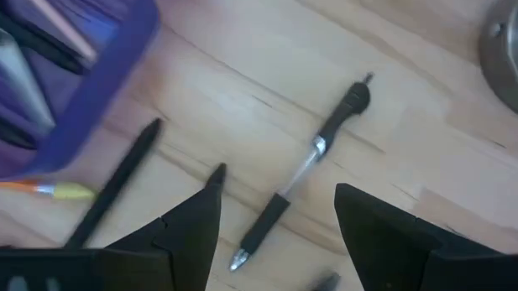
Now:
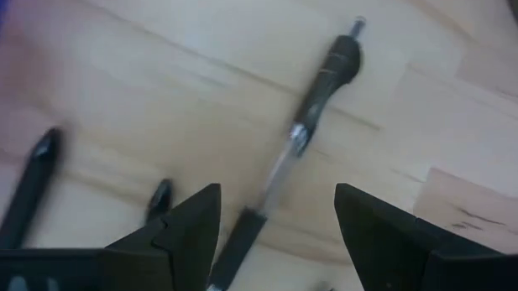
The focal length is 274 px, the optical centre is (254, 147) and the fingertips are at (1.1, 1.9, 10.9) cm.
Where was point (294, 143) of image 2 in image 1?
[316, 152]
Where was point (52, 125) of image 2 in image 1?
[157, 116]
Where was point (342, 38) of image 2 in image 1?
[356, 83]
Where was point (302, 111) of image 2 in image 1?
[324, 130]
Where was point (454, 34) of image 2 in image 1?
[443, 92]
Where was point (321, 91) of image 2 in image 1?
[339, 117]
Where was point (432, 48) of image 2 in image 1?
[425, 99]
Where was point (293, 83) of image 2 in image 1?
[319, 110]
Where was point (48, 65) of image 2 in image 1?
[162, 80]
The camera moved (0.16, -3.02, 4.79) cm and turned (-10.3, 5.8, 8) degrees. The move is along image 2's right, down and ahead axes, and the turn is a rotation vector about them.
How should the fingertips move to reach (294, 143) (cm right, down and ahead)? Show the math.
Match in image 1: (316, 152)
Lens distortion: small
Without the rotation = (316, 152) rotated by (10.3, -5.8, -8) degrees = (285, 96)
Parallax in y = 96 - 143 = -47 px
Pixels from centre = 96 - 147 = -51 px
Depth = (focal length * move down - pixels from centre * move ahead) / parallax = (274 * (-3.02) - (-51) * 4.79) / (-47) = (-827.48 - (-244.29)) / (-47) = -583.19 / (-47) = 12.4 cm
Right of the camera = (x - centre x) * depth / focal length = (294 - 254) * 12.4 / 274 = 1.8 cm
Down from the camera = (y - centre y) * depth / focal length = (143 - 147) * 12.4 / 274 = -0.2 cm
From the fingertips = (right, down, depth) - fingertips = (1.8, -0.2, 12.4) - (1.1, 1.9, 10.9) = (0.7, -2.1, 1.5) cm
Between the fingers? no
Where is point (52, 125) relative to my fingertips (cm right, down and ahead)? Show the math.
Match in image 1: (157, 116)
Lens distortion: small
Without the rotation = (157, 116) rotated by (10.3, -5.8, -8) degrees = (113, 79)
Parallax in x = 113 - 52 = 61 px
Pixels from centre = 113 - 254 = -141 px
Depth = (focal length * move right - pixels from centre * move ahead) / parallax = (274 * 0.16 - (-141) * 4.79) / 61 = (43.84 - (-675.39)) / 61 = 719.23 / 61 = 11.8 cm
Right of the camera = (x - centre x) * depth / focal length = (52 - 254) * 11.8 / 274 = -8.7 cm
Down from the camera = (y - centre y) * depth / focal length = (125 - 147) * 11.8 / 274 = -0.9 cm
From the fingertips = (right, down, depth) - fingertips = (-8.7, -0.9, 11.8) - (1.1, 1.9, 10.9) = (-9.8, -2.8, 0.9) cm
Between the fingers? no
